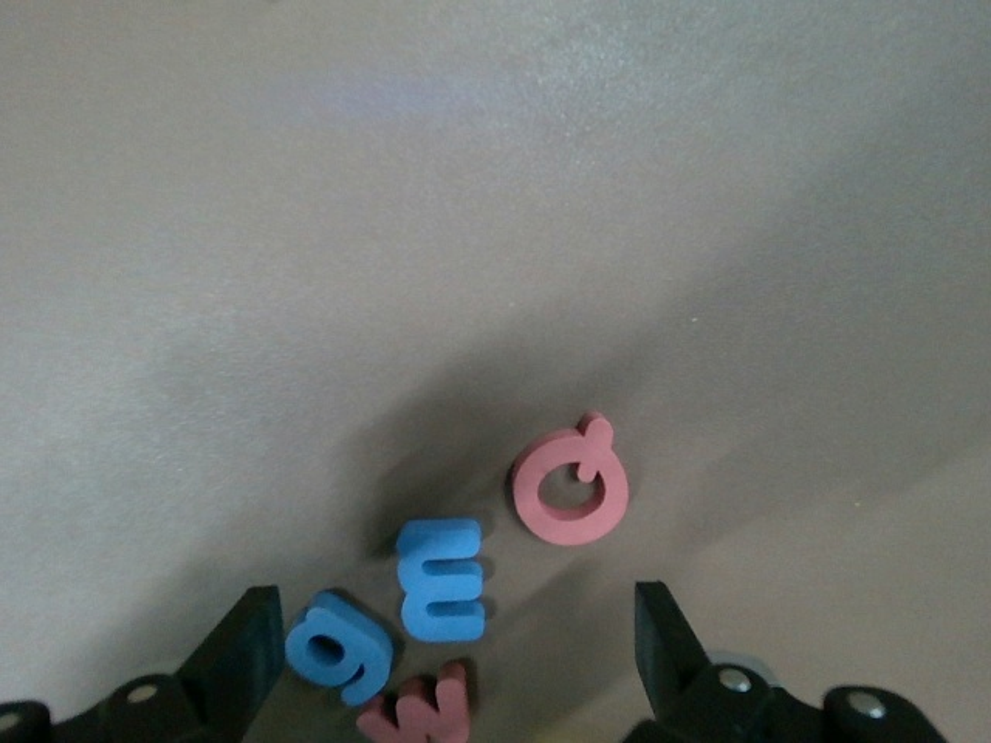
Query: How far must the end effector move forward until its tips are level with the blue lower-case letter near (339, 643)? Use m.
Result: 0.017 m in the pointing direction.
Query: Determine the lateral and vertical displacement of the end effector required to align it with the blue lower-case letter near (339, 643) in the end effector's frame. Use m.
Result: Shift 0.038 m to the left and 0.025 m down.
